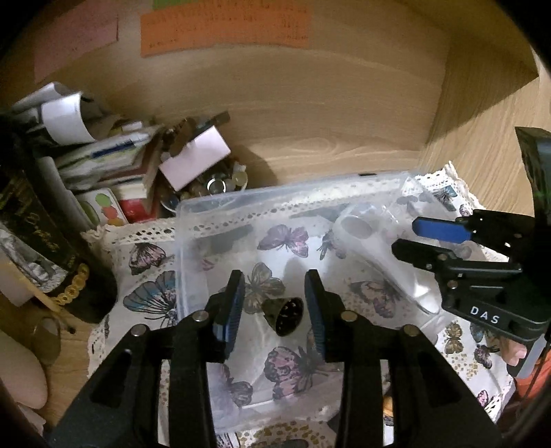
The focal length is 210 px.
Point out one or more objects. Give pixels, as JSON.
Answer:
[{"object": "clear plastic bin", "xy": [193, 210]}]

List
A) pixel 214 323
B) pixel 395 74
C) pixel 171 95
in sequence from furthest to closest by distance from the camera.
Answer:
pixel 395 74 → pixel 171 95 → pixel 214 323

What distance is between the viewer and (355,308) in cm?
17.6

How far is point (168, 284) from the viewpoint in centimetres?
17.7

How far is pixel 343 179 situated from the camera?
7.79 inches

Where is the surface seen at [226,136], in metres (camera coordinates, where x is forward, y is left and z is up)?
(0.262, 0.065, 0.115)

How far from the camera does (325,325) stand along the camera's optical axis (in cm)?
7.4

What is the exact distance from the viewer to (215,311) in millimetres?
83

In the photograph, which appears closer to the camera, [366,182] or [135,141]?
[135,141]

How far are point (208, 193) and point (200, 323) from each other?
165 mm

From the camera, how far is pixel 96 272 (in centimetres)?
14.8

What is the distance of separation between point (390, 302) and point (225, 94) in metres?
0.300

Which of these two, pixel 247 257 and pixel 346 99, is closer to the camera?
pixel 247 257

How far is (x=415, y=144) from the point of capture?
1.199 feet

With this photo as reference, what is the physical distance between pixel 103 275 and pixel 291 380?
0.203 meters

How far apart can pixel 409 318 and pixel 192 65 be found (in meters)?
0.362

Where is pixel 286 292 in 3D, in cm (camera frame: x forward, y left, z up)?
(18.7, -1.0, -6.5)

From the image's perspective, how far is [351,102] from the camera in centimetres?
27.4
